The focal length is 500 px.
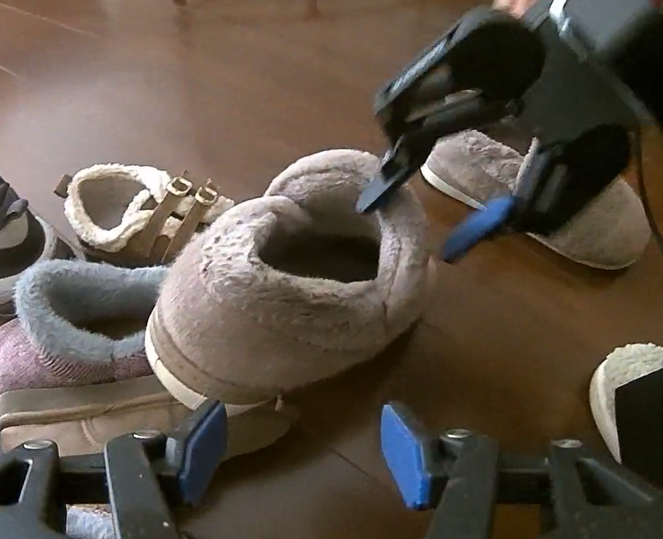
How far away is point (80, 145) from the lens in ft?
1.85

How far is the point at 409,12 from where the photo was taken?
0.77 metres

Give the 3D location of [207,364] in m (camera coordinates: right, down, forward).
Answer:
(-0.061, 0.046, 0.239)

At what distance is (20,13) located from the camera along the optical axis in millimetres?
797

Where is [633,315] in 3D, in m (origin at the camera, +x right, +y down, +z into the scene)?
(0.326, 0.045, 0.469)

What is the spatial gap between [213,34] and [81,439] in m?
0.64

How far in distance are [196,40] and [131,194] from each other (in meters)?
0.38

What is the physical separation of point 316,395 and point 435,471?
32.6 cm

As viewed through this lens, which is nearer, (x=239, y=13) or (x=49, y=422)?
(x=49, y=422)

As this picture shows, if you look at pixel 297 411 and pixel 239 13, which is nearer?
pixel 297 411

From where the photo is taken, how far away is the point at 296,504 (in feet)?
1.18

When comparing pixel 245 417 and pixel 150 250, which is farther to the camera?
pixel 150 250

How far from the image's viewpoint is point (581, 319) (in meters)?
0.46

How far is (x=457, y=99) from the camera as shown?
0.691 ft

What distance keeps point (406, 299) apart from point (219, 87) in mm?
487

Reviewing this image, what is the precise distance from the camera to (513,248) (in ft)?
1.65

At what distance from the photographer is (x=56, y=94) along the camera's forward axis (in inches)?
24.68

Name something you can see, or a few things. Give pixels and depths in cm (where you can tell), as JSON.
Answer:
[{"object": "grey slipper", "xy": [292, 273]}, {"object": "floor", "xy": [171, 72], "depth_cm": 65.1}]
